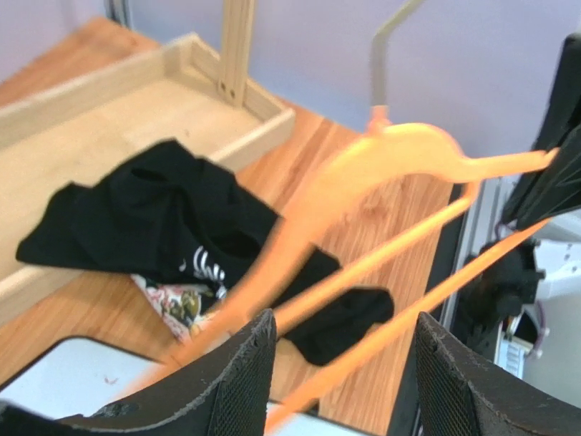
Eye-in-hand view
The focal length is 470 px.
Where does the black cloth t-shirt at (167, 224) sit laterally compared with the fingertips? Tell me briefly. Answer: Looks like 19.9 cm to the left.
The black cloth t-shirt — depth? Tell me briefly. Answer: About 50.7 cm from the camera.
